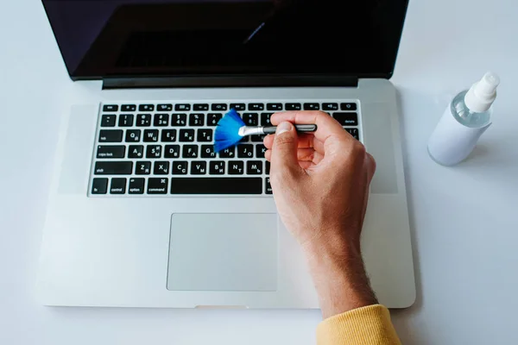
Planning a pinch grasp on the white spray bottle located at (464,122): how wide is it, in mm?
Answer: I'd estimate 41 mm.
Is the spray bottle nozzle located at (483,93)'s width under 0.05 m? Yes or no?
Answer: yes
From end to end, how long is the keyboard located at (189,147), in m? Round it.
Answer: 0.28 m end to end.
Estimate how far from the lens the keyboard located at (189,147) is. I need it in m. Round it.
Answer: The camera is 0.64 m from the keyboard located at (189,147).
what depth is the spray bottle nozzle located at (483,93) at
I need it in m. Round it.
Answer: Maybe 0.56 m.
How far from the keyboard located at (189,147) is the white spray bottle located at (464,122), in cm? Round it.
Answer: Looks like 27 cm.
